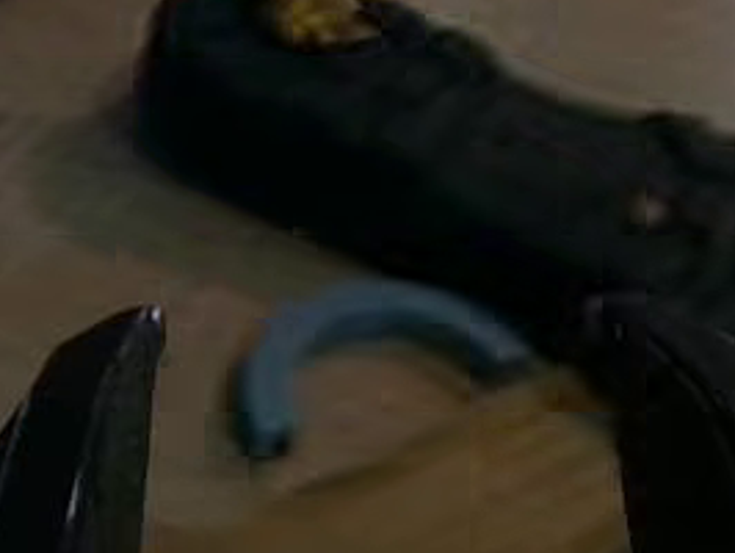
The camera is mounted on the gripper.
Question: What distance is there between the spot at pixel (x=426, y=53) and the black shoe sole at (x=556, y=205)? In cm, please.
Answer: 5.5 cm

Question: I want to know how far the spot at pixel (x=681, y=247) is from the spot at pixel (x=194, y=465). In cm, please.
Answer: 11.1 cm

Question: Estimate how far from the lens the black shoe sole at (x=556, y=205) is. In cm, please.
Answer: 24.4 cm

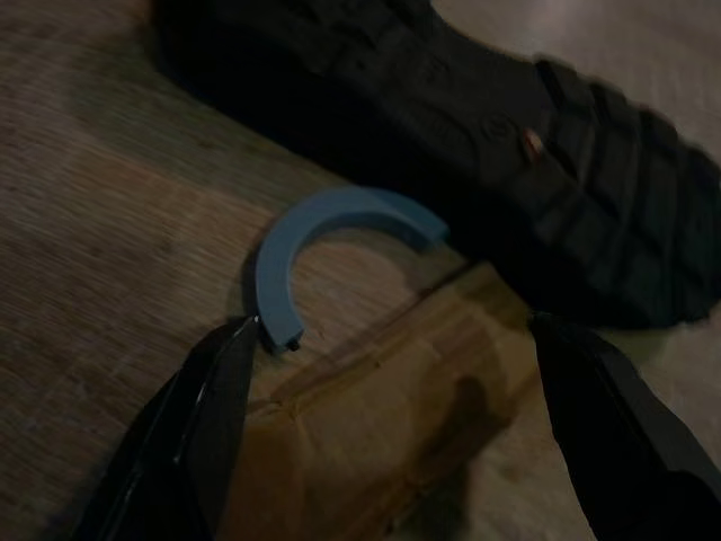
Question: What distance is there between the spot at pixel (x=135, y=466) and the spot at pixel (x=625, y=362)? In cm, please.
Answer: 8.0 cm

Question: I want to know how far the spot at pixel (x=584, y=510) is from the spot at pixel (x=210, y=344). In cm, please.
Answer: 7.4 cm

Question: Estimate how far from the lens the spot at pixel (x=210, y=344) is. In cm, please.
Answer: 8.7 cm

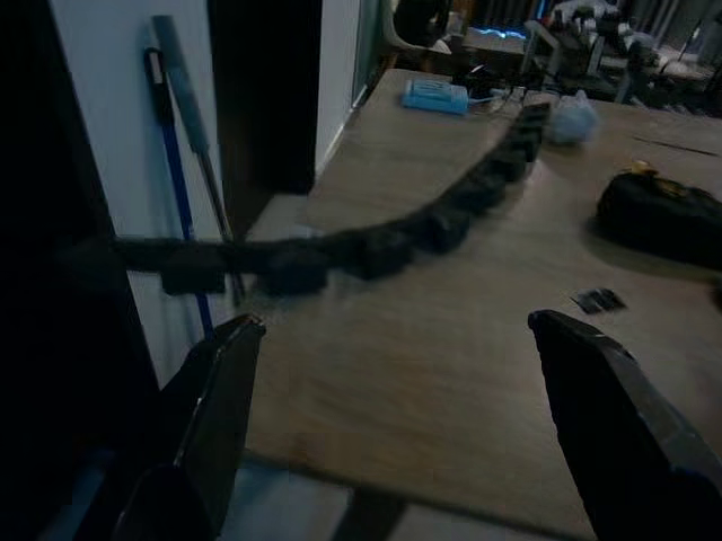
Question: What distance is there between the spot at pixel (x=643, y=281) and the spot at pixel (x=627, y=411)? In cm, please.
Answer: 29.5 cm

Question: I want to know how far the spot at pixel (x=205, y=423) is from the spot at pixel (x=183, y=88). In cm, please.
Answer: 71.4 cm

Question: Estimate how far from the lens the spot at pixel (x=184, y=366) is. In cm, please.
Answer: 8.1 cm

